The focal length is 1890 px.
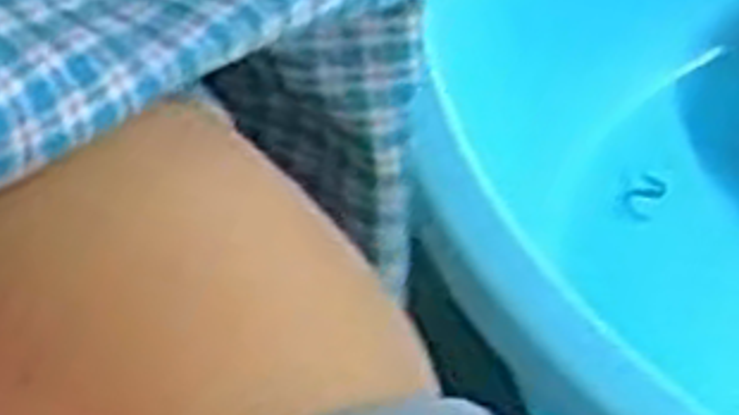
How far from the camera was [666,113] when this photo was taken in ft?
2.02

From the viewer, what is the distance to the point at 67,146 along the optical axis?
0.22 m

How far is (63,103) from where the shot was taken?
21.9 centimetres

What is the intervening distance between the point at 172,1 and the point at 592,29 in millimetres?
358

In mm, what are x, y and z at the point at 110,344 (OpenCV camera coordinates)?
(-30, 16, 220)

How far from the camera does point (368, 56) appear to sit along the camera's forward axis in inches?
10.90

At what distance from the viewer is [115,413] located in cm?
21.4

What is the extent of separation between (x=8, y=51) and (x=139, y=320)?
3.5cm

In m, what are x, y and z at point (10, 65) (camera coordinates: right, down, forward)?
(-0.041, -0.016, 0.215)

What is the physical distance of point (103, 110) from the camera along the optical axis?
0.22 metres

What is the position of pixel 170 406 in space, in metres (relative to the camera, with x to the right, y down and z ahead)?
(-0.023, 0.023, 0.216)

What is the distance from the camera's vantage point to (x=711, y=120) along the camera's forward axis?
62.7cm

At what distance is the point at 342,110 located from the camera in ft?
0.92

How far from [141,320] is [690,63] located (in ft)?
1.40

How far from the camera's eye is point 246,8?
0.24 metres
